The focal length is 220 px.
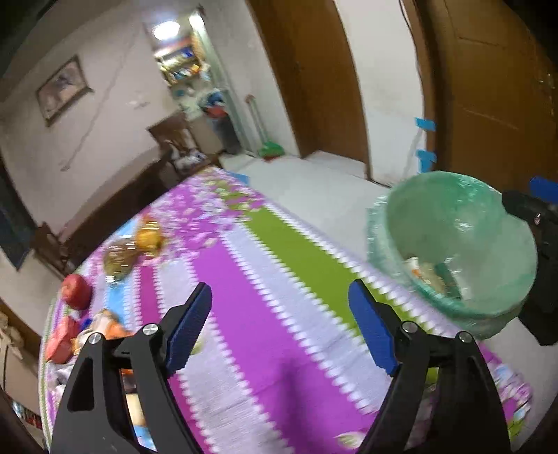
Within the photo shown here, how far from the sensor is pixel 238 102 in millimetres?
2102

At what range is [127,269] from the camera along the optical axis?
317 mm

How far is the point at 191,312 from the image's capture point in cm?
8.5

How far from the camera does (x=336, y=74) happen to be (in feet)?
4.425

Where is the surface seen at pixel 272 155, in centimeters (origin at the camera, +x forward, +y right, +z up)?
(242.5, -9.9, 89.6)

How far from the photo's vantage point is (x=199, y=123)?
9.008ft

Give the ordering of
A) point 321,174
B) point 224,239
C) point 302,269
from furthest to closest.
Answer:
point 321,174 → point 224,239 → point 302,269

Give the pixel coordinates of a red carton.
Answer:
[60,338]

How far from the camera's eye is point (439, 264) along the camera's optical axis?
0.324 m

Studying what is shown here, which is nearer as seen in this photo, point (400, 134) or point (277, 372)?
point (277, 372)

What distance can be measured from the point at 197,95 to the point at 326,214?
3.170 metres

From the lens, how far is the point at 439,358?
5.2 centimetres

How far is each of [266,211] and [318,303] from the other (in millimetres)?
170

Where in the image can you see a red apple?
[76, 291]

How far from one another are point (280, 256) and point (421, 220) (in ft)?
0.846

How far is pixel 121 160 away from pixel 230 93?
1.409 m

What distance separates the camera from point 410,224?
31.1cm

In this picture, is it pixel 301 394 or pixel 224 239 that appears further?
pixel 224 239

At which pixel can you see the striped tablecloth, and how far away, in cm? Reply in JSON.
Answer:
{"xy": [264, 265], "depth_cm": 23.9}

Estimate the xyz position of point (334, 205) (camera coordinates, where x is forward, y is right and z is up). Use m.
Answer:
(1.469, 0.379, 0.179)
